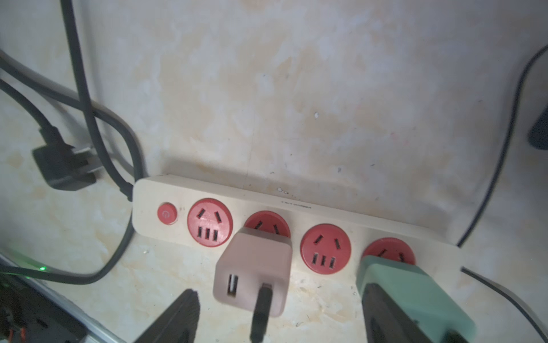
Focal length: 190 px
Please say if the green adapter at x=412, y=285 is on the left or right of the tool.
(1) left
(2) right
2

Please estimate the fingertips' distance from the cream power strip.
(1) 0.25 meters
(2) 0.11 meters
(3) 0.16 meters
(4) 0.07 meters
4

Is the pink USB adapter at x=253, y=267 inside 0.035 meters of the manipulator's finger tips?
(1) Yes
(2) No
1

